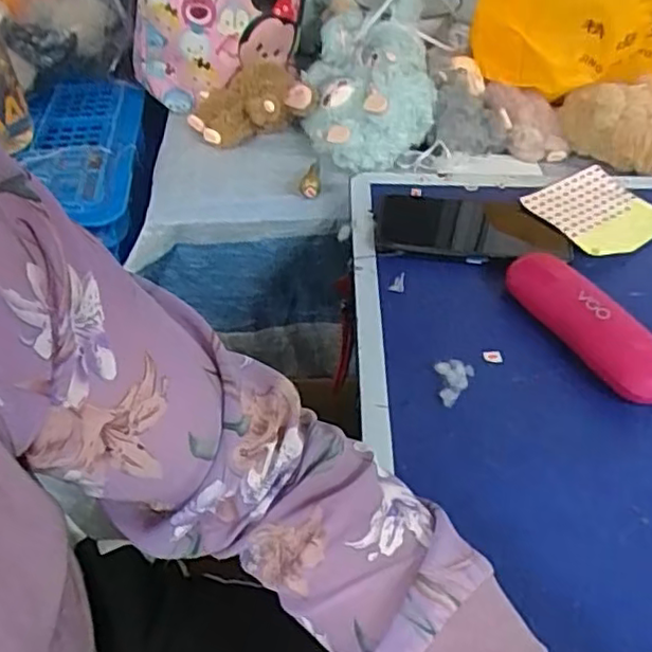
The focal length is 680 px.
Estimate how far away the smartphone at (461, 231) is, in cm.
60.4
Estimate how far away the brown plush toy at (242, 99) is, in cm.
73.8
